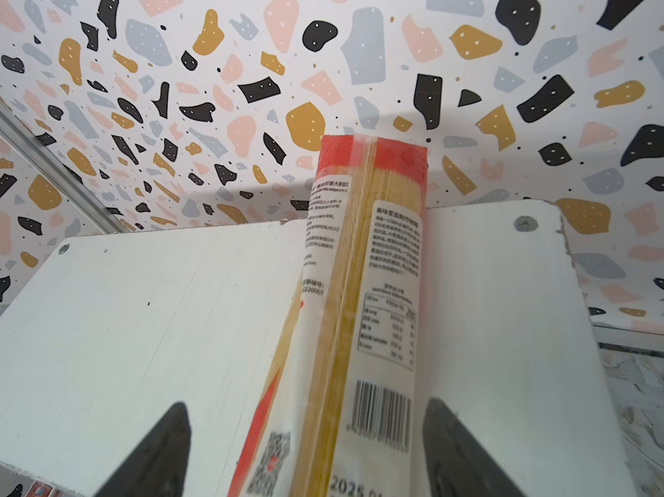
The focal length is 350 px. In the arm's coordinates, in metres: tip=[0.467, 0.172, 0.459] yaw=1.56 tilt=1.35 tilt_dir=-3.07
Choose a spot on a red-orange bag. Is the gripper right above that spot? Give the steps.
Red-orange bag: pixel (367, 261)
Spot straight below the gripper: (364, 489)
Gap right in the picture ≈ 0.014 m
Gap up in the picture ≈ 0.098 m
Picture right, in the arm's axes = (cos(yaw), sin(yaw)) = (cos(1.56), sin(1.56)) = (0.011, 1.000)
Picture up, in the arm's axes = (-sin(yaw), cos(yaw)) = (-1.000, 0.011)
Move = gap right × picture right + gap up × picture up = 0.014 × (0.011, 1.000) + 0.098 × (-1.000, 0.011) = (-0.098, 0.015) m
Goal = tip + move = (0.467, 0.172) + (-0.098, 0.015) = (0.369, 0.187) m
Length of the move = √((-0.098)² + 0.015²) = 0.099 m
Lined up (within 0.02 m)? 0.099 ≥ 0.02, so no
